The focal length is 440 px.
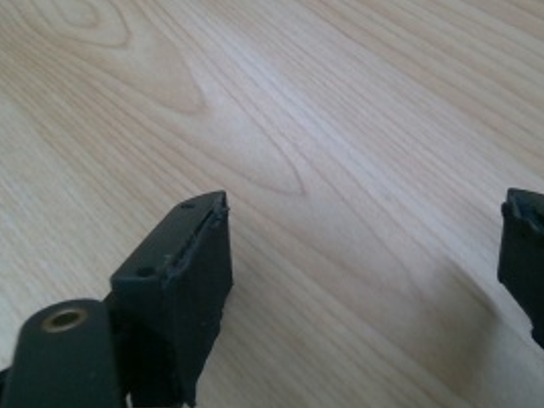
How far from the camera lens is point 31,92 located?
0.444 ft

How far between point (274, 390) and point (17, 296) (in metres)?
0.062

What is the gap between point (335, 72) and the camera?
0.453 feet

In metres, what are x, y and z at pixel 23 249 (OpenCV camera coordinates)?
(-0.058, 0.011, 0.114)

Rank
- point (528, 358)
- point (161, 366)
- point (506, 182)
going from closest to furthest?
point (161, 366) < point (528, 358) < point (506, 182)

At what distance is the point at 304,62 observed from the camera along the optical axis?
14.0 cm

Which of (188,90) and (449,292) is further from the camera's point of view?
(188,90)

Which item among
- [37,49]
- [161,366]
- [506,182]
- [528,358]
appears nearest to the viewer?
[161,366]

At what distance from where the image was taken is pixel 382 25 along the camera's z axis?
148 mm

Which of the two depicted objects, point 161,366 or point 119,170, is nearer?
point 161,366

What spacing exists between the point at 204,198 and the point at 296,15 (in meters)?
0.091

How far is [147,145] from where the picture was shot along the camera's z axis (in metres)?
0.127

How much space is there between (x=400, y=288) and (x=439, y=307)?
0.034ft

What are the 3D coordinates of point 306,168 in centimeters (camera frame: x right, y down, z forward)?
(1.0, -1.0, 12.3)

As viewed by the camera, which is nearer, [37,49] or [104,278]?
[104,278]

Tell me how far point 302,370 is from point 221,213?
0.041 meters

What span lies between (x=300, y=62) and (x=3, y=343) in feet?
0.350

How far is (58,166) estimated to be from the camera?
0.407ft

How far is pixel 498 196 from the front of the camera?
117 millimetres

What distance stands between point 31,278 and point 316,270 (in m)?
0.066

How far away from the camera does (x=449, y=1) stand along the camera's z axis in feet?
0.505

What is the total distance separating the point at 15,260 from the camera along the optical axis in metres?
0.113

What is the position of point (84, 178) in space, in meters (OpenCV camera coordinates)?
(-0.048, -0.007, 0.122)
